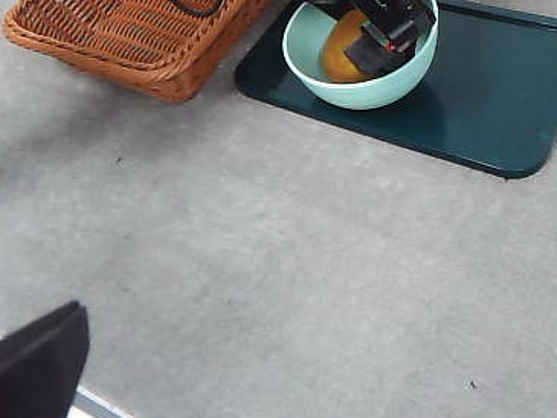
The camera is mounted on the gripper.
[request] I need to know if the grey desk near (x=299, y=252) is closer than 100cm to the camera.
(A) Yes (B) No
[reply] (A)
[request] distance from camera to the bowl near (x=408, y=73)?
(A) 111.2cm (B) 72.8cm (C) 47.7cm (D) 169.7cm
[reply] (C)
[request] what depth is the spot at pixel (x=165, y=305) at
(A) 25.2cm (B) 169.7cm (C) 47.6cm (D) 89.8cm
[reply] (C)
